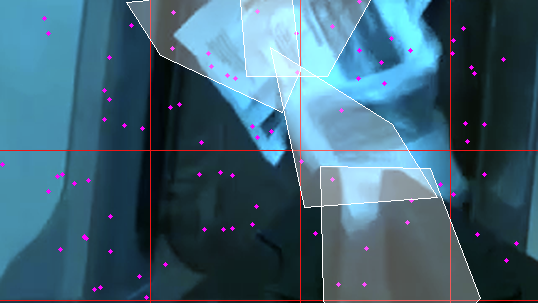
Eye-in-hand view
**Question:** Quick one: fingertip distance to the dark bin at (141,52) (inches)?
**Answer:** 5.0 in

